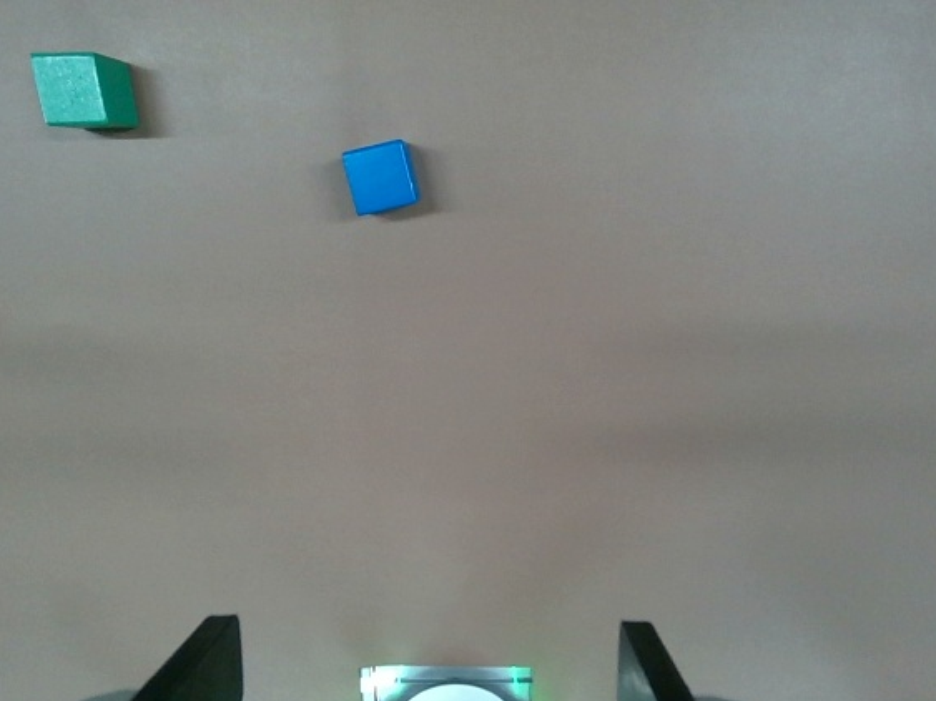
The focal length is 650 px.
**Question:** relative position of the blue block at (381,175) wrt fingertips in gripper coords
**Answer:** left by 2.5 inches, then up by 7.8 inches, then forward by 14.7 inches

